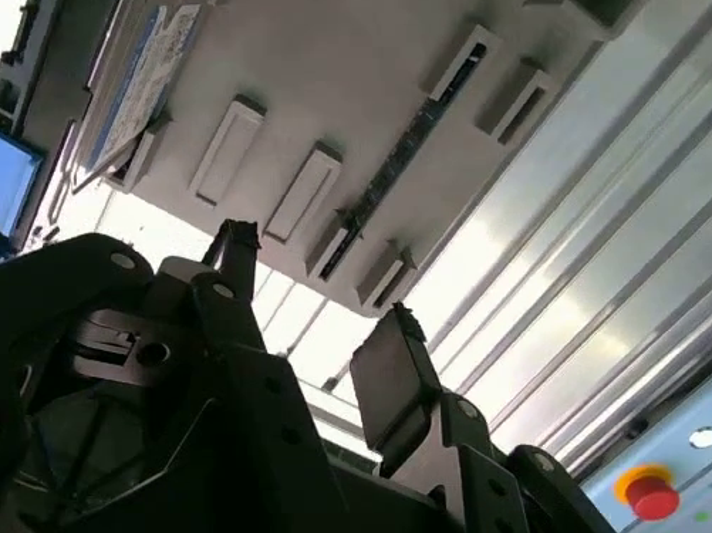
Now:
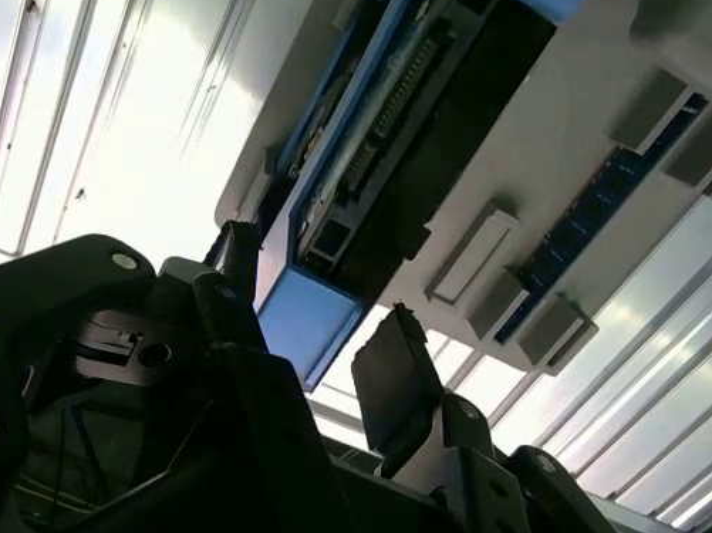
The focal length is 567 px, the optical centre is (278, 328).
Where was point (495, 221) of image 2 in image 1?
[317, 161]
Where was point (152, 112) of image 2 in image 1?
out of view
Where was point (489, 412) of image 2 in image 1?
[340, 359]
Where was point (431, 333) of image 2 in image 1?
[276, 275]
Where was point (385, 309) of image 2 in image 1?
hidden
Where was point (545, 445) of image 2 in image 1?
hidden
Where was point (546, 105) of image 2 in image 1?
[357, 52]
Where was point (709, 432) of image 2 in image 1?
[551, 390]
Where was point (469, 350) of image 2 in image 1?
[320, 297]
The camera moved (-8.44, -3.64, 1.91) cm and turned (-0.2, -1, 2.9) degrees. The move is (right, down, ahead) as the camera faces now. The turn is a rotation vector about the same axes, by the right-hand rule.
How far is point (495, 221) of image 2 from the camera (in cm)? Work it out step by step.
In image 1: (317, 161)
Lens distortion: small
Corrected for the turn = (317, 161) rotated by (0.2, 1, -2.9) degrees = (318, 157)
Parallax in x = 318 - 495 = -177 px
Pixels from centre = 318 - 278 = 40 px
Depth = (focal length * move right - pixels from centre * move ahead) / parallax = (567 * (-8.44) - 40 * 1.91) / (-177) = (-4785.48 - 76.4) / (-177) = -4861.88 / (-177) = 27.5 cm
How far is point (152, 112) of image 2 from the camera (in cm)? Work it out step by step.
In image 1: out of view, so can't triangulate
Depth by eye ≈ 26.4 cm
